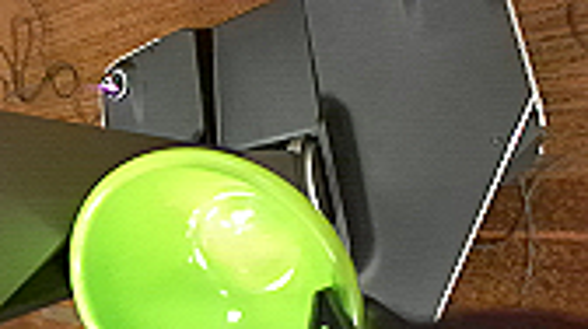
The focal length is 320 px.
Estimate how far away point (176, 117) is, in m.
0.517
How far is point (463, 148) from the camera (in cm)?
34.7
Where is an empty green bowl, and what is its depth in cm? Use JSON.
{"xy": [215, 246], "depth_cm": 15.7}
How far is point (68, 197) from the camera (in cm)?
13.8
